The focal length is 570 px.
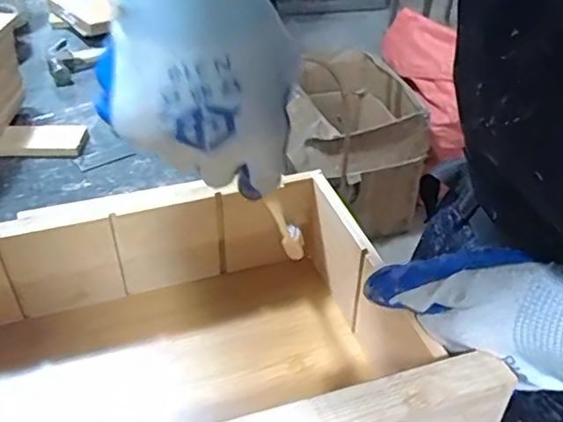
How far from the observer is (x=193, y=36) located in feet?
0.819

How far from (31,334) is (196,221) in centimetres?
14.3

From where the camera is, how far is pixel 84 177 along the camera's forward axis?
60.1 centimetres

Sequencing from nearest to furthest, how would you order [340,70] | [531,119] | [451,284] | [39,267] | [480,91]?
[531,119] → [480,91] → [451,284] → [39,267] → [340,70]

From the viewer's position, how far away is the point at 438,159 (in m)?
1.719

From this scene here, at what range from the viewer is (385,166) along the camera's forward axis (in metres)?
1.610

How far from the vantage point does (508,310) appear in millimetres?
268

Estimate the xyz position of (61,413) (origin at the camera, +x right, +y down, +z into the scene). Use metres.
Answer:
(-0.140, 0.129, 0.359)

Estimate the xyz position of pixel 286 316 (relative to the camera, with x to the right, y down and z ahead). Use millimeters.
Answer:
(3, 77, 421)

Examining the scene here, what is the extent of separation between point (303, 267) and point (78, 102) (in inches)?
17.16

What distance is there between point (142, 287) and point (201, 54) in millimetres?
233

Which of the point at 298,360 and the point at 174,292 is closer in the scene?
the point at 298,360

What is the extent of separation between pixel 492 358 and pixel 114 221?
25.2 cm

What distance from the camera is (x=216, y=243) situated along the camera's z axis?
1.430 ft

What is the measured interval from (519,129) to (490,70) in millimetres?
27

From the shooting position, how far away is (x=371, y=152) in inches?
61.82

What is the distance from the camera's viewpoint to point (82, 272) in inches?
15.87

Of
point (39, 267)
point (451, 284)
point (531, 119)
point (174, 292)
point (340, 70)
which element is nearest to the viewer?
point (531, 119)

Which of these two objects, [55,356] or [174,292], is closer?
[55,356]

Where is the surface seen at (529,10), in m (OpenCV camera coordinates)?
(0.087, -0.071, 0.204)

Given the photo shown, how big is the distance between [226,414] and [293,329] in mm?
80

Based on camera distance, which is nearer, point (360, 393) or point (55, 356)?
point (360, 393)

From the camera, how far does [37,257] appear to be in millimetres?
386
